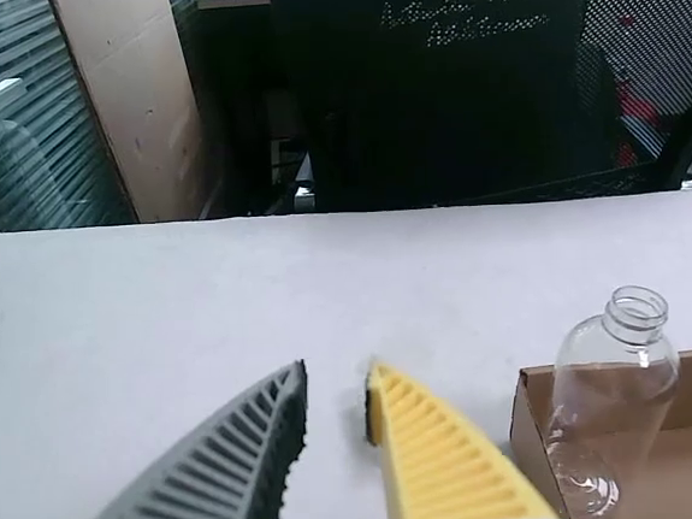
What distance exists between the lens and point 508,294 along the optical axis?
0.37 meters

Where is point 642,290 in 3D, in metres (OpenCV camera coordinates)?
(0.106, 0.011, 0.195)

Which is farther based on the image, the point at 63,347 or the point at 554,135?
the point at 554,135

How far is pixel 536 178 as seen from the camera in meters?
0.65

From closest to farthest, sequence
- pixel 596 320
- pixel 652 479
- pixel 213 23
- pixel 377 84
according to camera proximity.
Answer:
pixel 596 320
pixel 652 479
pixel 377 84
pixel 213 23

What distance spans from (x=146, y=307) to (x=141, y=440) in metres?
0.11

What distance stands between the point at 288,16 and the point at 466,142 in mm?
234

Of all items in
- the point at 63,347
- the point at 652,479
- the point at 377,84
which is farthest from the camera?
the point at 377,84

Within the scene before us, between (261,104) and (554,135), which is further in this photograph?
(261,104)

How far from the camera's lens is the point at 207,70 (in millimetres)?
1583

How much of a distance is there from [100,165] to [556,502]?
3.726ft

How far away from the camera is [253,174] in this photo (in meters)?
1.92

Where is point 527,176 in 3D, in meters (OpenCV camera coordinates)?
(0.215, -0.098, 0.642)

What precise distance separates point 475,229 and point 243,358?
208 millimetres

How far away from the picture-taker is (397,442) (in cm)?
10.3

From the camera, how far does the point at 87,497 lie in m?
0.27

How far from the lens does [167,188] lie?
4.236 feet

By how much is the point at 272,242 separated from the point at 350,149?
0.834 feet

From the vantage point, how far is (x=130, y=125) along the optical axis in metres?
1.13

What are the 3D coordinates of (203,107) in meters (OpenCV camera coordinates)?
(-0.400, -0.427, 1.541)

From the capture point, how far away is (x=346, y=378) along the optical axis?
31.9 cm

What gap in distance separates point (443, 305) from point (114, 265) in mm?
256
